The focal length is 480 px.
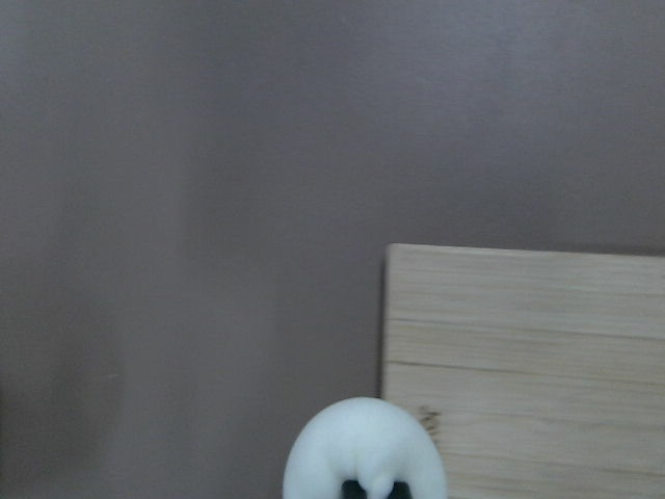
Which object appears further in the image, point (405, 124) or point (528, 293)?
point (405, 124)

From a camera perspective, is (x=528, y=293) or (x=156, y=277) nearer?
(x=528, y=293)

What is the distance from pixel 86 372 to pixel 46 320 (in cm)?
4.2

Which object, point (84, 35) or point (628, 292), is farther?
point (84, 35)

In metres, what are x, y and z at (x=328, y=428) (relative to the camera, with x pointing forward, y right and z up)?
(0.164, -0.002, -0.062)

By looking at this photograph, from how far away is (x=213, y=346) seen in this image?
28.6cm

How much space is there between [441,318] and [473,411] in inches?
1.98

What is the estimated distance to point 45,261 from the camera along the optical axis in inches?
11.83

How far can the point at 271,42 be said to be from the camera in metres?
0.293

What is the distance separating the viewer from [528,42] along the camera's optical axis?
27.5 centimetres

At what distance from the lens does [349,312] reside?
0.277m

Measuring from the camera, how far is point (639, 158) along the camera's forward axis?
264 mm

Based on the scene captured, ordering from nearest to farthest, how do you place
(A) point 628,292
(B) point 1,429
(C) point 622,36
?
(A) point 628,292
(C) point 622,36
(B) point 1,429

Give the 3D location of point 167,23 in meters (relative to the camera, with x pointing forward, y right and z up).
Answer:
(0.301, -0.104, 0.141)

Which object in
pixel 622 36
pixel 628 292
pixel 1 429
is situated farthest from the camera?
pixel 1 429

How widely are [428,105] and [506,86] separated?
0.148ft

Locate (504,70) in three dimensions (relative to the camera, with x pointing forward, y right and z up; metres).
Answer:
(0.276, 0.098, 0.102)

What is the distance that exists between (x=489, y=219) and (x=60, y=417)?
0.283 meters

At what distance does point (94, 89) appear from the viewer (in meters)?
0.304

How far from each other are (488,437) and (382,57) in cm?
22.0

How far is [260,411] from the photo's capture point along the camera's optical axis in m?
0.280

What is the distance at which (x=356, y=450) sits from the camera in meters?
0.157

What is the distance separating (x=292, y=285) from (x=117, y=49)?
187mm
